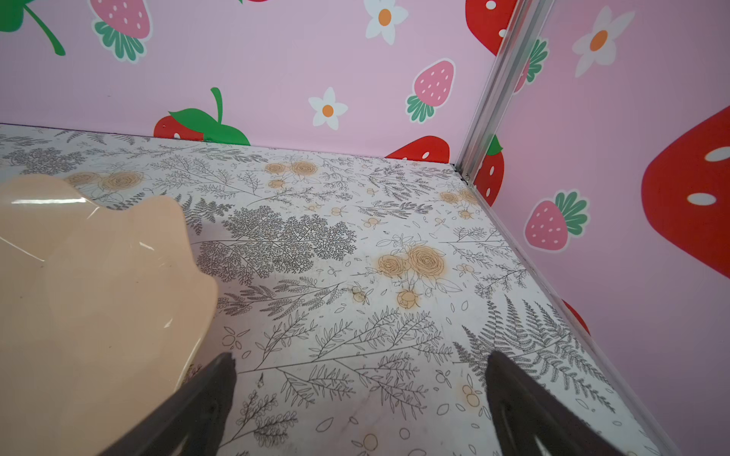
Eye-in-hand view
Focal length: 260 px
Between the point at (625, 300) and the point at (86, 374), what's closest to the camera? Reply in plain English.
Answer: Checking the point at (625, 300) against the point at (86, 374), the one with less depth is the point at (86, 374).
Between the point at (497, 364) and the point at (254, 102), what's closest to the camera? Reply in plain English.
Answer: Checking the point at (497, 364) against the point at (254, 102), the one with less depth is the point at (497, 364).
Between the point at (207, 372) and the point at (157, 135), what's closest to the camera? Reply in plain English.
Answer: Checking the point at (207, 372) against the point at (157, 135), the one with less depth is the point at (207, 372).
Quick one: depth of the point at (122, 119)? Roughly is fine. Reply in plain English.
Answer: Seen from the camera, the point at (122, 119) lies at a depth of 16 inches.
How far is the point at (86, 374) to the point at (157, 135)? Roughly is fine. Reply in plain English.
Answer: The segment joining the point at (86, 374) and the point at (157, 135) has a length of 15 inches.
